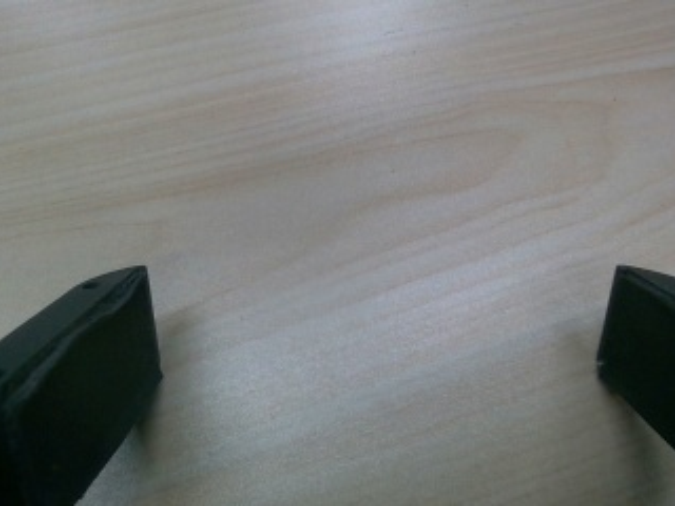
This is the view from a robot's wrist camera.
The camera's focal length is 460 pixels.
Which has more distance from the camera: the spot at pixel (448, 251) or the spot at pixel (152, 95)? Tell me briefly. Probably the spot at pixel (152, 95).
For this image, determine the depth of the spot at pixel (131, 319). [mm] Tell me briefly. 74 mm or so.
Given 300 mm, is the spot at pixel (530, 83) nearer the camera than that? yep
